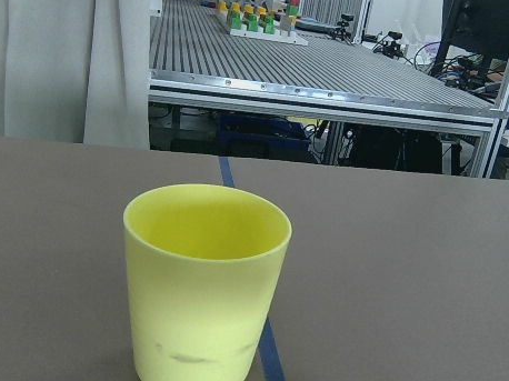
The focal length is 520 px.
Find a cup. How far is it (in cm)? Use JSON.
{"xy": [205, 244], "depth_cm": 28.0}
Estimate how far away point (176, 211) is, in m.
0.268
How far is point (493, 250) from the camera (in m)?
0.459
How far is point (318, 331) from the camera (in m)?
0.310
